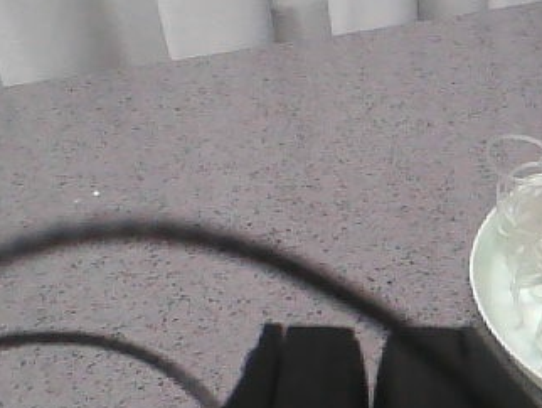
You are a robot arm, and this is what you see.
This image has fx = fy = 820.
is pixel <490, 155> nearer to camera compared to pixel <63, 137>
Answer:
yes
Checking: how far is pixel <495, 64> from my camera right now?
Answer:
about 56.8 centimeters
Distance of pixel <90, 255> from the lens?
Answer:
about 47.2 centimeters
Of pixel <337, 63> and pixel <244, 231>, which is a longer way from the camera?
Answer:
pixel <337, 63>
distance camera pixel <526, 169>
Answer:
about 45.8 centimeters
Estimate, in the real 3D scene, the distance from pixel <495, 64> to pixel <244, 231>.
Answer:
about 23.1 centimeters
